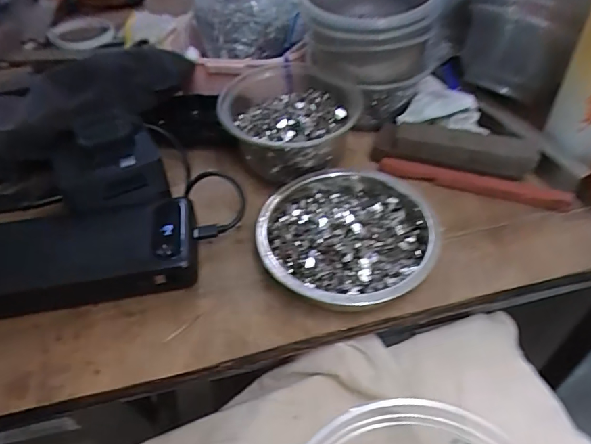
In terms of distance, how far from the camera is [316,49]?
0.406 meters

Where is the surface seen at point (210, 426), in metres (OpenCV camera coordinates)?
(-0.053, 0.129, 0.287)

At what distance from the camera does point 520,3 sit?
14.78 inches

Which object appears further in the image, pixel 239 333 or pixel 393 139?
pixel 393 139

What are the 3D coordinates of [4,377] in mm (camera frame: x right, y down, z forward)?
(-181, 96, 283)

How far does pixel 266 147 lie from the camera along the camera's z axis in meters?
0.347

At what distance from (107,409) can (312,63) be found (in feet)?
1.086

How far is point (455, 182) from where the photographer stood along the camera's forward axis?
375mm

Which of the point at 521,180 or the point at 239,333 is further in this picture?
the point at 521,180

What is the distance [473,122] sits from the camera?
0.385 m

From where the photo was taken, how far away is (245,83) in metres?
0.417

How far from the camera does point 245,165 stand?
39.3 cm

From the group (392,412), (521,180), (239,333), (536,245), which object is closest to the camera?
(392,412)

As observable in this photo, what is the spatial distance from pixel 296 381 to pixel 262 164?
170 mm

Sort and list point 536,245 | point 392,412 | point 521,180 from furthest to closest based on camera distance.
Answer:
point 521,180, point 536,245, point 392,412

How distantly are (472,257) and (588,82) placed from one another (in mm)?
158

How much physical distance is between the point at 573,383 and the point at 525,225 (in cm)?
23.5

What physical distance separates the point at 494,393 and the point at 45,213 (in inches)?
13.45

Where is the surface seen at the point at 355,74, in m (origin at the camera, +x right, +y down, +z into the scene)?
(0.053, -0.131, 0.404)

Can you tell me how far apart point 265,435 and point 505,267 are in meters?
0.195

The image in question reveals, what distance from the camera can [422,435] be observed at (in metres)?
0.269

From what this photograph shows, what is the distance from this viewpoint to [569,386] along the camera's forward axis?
1.555 feet

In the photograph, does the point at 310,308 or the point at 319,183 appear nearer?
the point at 310,308
